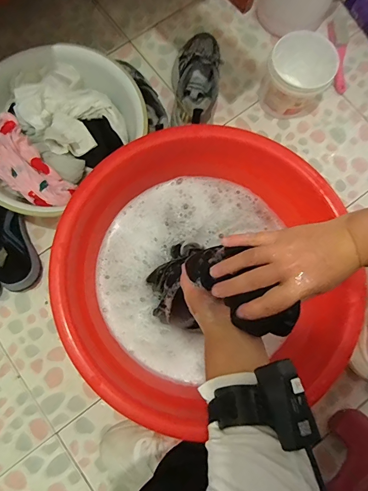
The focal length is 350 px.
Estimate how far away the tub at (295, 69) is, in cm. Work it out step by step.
Edges: (299, 30), (299, 116)
True span ≈ 17.2 cm
Span in the image = 116 - 30 = 86 px
Distance from the camera = focal length × true span / span in the image = 350 × 17.2 / 86 = 70.0 cm
